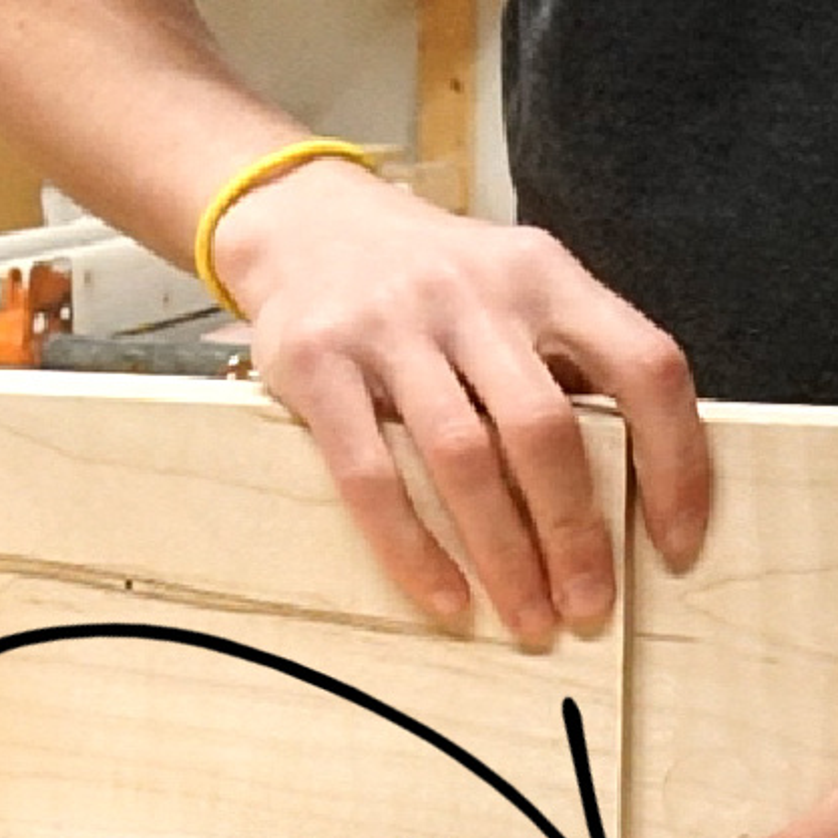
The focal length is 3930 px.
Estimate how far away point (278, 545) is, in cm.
120.9
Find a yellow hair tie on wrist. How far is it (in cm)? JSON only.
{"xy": [254, 183], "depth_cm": 124.0}
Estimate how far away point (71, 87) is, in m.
1.309
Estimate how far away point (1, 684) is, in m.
1.252
